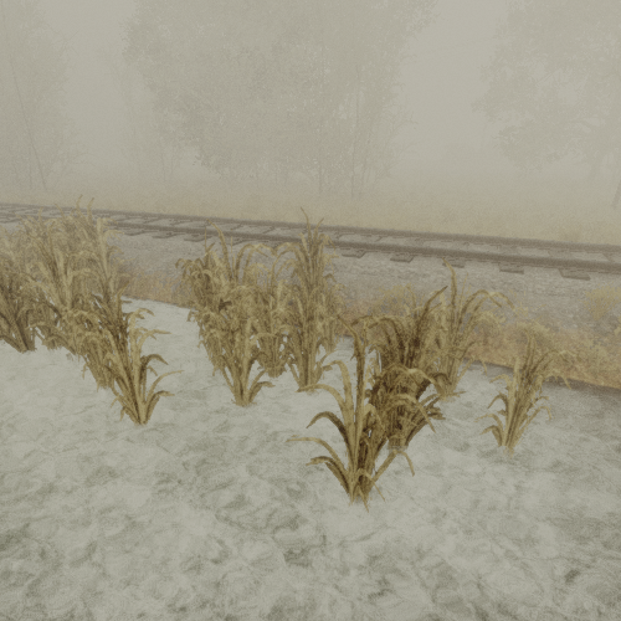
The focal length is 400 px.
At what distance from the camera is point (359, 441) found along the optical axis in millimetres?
2974

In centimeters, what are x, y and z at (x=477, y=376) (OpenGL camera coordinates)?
(230, -93, -549)

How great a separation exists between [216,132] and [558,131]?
20.3 meters

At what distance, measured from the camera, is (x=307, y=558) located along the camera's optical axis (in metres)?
3.07

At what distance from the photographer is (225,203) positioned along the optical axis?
1908cm

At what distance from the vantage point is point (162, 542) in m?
3.19

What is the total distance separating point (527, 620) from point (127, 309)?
25.3 feet

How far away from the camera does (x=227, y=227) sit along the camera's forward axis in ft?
36.0

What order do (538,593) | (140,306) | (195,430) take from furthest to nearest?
1. (140,306)
2. (195,430)
3. (538,593)

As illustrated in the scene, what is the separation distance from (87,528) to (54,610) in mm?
701

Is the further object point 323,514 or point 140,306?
point 140,306

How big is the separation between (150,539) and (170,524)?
0.64 ft

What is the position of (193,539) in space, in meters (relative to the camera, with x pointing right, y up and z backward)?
(-1.01, -1.96, -3.21)

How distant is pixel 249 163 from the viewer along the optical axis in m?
22.3

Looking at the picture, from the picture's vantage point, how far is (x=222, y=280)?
5553mm

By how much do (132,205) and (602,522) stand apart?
56.0ft

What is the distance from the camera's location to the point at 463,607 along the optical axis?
2.72 metres

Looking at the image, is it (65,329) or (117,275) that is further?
(117,275)

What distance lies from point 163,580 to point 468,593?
2318 mm

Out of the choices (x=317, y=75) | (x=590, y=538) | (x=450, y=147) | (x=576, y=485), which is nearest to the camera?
(x=590, y=538)

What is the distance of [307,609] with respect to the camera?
2692mm

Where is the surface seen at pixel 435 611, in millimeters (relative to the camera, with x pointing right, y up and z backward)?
(890, -2155, -2689)

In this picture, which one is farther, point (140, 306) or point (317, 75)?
point (317, 75)
